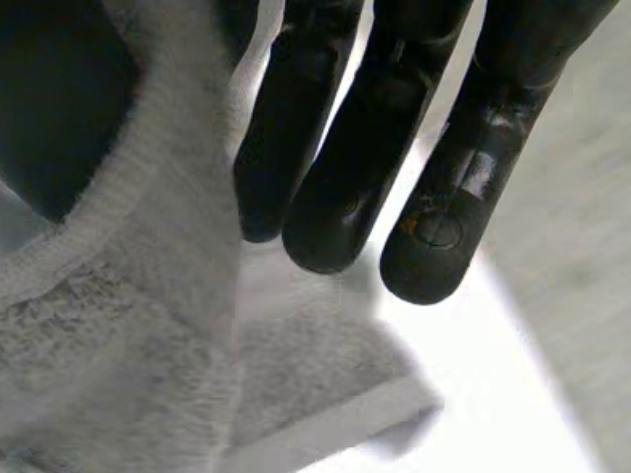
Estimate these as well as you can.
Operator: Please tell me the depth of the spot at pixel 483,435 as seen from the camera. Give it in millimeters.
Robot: about 477 mm
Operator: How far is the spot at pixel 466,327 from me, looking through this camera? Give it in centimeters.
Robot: about 56.1 cm
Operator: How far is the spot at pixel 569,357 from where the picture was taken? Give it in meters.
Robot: about 0.654 m
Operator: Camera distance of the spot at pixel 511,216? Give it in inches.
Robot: about 26.9 in
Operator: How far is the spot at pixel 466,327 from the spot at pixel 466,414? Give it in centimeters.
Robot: about 10.3 cm
